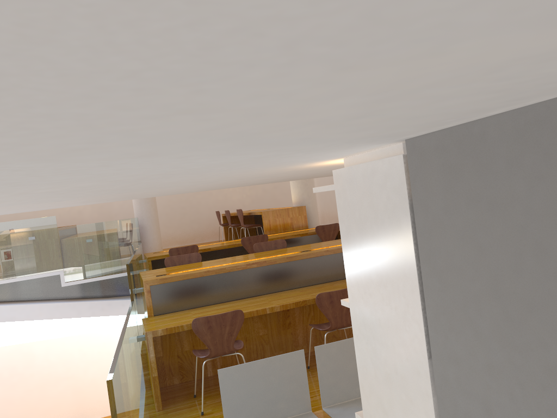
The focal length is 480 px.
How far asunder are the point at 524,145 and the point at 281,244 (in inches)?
188

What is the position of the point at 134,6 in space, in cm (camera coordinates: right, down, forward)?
(-6, -8, 20)

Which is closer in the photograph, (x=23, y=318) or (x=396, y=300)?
(x=396, y=300)

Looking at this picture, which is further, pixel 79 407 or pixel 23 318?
pixel 79 407

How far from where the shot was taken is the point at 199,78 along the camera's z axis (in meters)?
0.32

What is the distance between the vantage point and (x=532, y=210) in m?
0.70

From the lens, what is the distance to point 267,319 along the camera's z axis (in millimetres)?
4411

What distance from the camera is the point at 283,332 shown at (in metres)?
4.45

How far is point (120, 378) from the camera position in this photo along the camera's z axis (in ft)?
8.01

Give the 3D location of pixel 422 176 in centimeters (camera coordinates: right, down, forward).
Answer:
(28, -6, 94)

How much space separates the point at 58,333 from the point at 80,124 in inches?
437

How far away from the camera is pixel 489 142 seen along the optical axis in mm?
763

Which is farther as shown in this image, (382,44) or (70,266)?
(70,266)

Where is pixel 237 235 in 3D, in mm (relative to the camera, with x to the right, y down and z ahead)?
(-922, 592, 10828)

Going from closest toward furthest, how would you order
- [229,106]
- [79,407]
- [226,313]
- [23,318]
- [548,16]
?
[548,16], [229,106], [226,313], [23,318], [79,407]

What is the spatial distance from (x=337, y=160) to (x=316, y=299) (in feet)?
8.30

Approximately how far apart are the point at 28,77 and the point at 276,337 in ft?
14.3

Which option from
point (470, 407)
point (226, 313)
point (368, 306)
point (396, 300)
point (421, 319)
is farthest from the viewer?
point (226, 313)

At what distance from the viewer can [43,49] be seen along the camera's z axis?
234 millimetres

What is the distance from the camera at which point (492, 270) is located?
0.79 metres

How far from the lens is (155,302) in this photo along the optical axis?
13.6ft

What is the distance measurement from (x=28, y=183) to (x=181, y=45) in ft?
2.48

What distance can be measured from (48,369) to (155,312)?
7377mm
